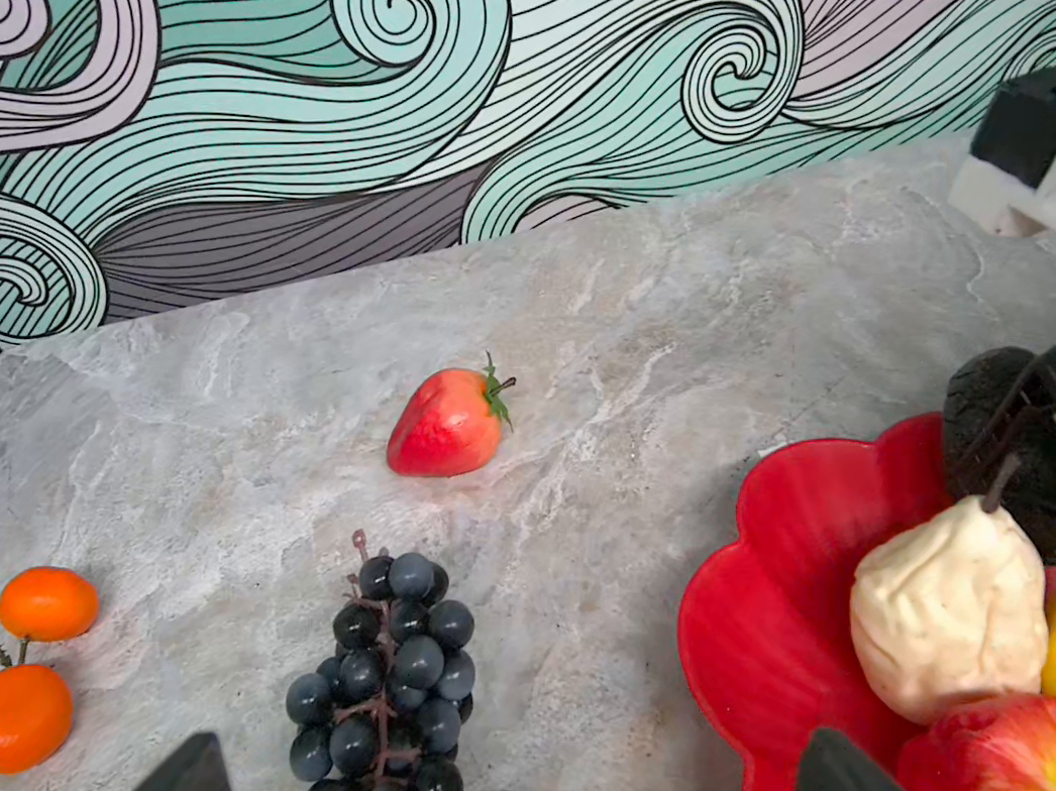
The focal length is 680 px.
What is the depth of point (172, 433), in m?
0.48
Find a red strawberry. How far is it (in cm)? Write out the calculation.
Pixel: (445, 428)
Edge pixels: (399, 420), (508, 420)
Span in pixels = 508 - 399 = 109 px
True span: about 6.5 cm
Distance = focal length * true span / span in pixels = 680 * 6.5 / 109 = 40.6 cm
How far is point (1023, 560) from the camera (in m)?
0.23
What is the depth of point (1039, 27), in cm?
63.2
